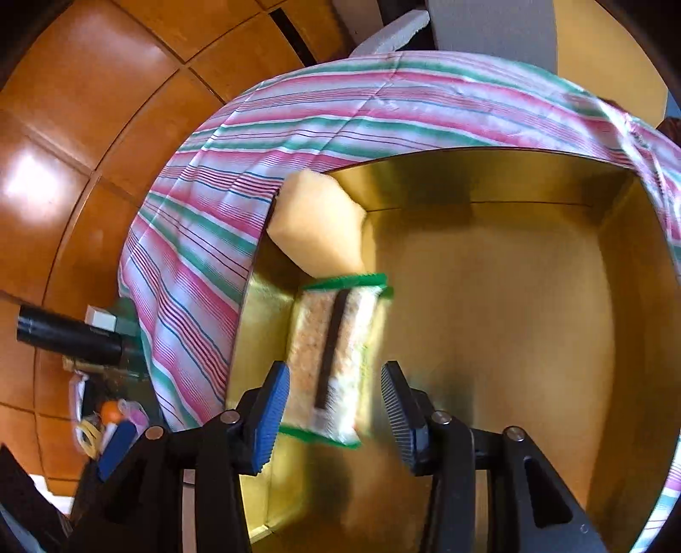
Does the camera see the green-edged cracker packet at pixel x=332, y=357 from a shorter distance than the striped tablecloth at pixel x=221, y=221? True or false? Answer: True.
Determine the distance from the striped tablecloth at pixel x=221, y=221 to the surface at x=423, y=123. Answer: ~25 centimetres.
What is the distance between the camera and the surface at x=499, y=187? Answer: ~14 centimetres.
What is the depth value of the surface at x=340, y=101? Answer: ~27 centimetres.
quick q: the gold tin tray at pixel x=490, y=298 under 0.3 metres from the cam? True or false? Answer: True.
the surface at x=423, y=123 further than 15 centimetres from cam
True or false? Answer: True.
